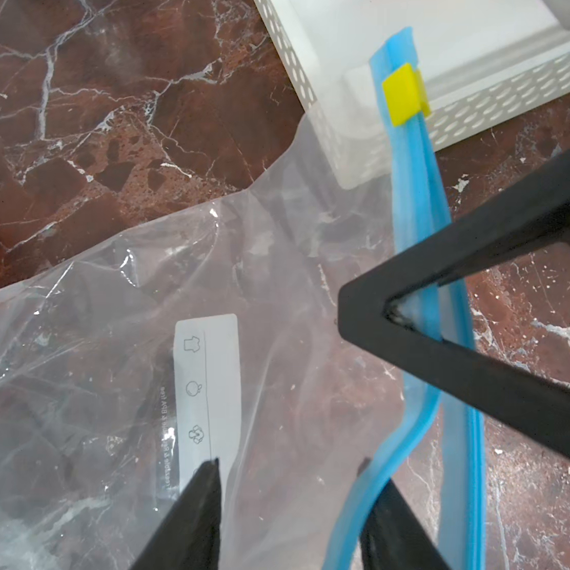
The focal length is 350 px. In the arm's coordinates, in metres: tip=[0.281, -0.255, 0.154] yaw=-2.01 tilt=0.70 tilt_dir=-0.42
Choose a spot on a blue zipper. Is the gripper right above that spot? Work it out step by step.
Blue zipper: at (420, 200)
Going straight down, the gripper lands at: (294, 412)
Error right in the picture ≈ 0.038 m
Error up in the picture ≈ 0.071 m
Picture right, in the arm's axes = (cos(yaw), sin(yaw)) = (cos(-2.01), sin(-2.01)) = (-0.425, -0.905)
Picture up, in the arm's axes = (-sin(yaw), cos(yaw)) = (0.905, -0.425)
Move = error right · picture right + error up · picture up = 0.038 · (-0.425, -0.905) + 0.071 · (0.905, -0.425) = (0.048, -0.065) m
Target = tip + move = (0.281, -0.255) + (0.048, -0.065) = (0.329, -0.320) m
Length of the move = √(0.048² + (-0.065)²) = 0.081 m
Lined up (within 0.02 m)? 0.081 ≥ 0.02, so no
